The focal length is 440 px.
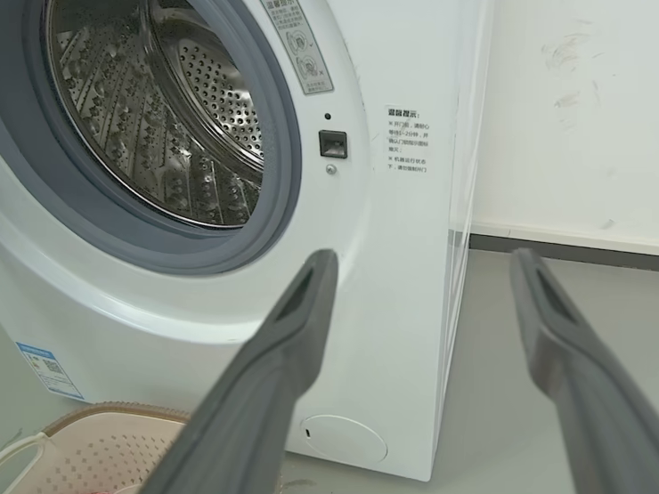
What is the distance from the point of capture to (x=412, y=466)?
1.878ft

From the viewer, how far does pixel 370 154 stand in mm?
337

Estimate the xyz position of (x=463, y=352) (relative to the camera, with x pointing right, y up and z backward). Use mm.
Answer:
(244, -194, -784)

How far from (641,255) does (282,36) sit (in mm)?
926

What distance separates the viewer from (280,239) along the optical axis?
44.8 centimetres

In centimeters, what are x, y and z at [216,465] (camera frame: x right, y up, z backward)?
(-1.5, -3.1, -6.5)

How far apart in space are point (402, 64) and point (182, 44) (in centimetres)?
63.6

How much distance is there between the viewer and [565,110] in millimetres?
790

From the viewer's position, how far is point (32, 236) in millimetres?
584

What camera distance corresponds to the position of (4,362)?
0.90 m

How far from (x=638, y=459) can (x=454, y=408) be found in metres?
0.69

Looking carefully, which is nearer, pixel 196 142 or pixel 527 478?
pixel 527 478

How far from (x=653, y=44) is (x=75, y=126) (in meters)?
0.89

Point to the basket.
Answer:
[71,465]

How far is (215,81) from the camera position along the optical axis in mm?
791

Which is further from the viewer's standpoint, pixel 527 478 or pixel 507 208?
pixel 507 208

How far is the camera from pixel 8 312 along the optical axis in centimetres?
66.8

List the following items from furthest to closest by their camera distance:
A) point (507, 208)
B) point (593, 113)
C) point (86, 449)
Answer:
point (507, 208), point (593, 113), point (86, 449)
